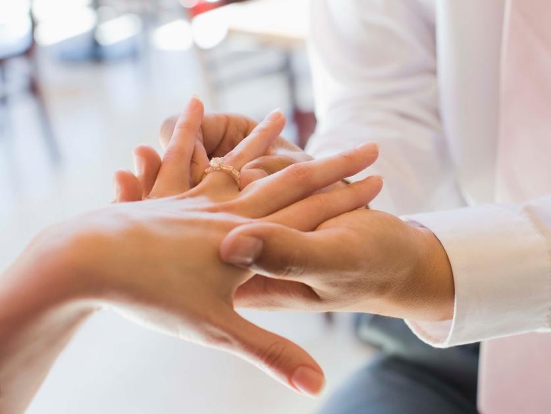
Range to point x=527, y=10? Roughly is fine. Reply in plain English.
Its depth is about 88 centimeters.

quick check: the shirt cuff seen at x=490, y=275 or point x=139, y=304 closer to cam? Reply in plain English.
The nearer one is point x=139, y=304.

Estimate the camera's range to point x=480, y=110. Roughly is fine. Reply in plain English.
Looks like 95 centimeters.

Estimate how far from the lens point x=273, y=140 is. Roughly is fine. Reply in plain English.
Close to 82 centimeters.

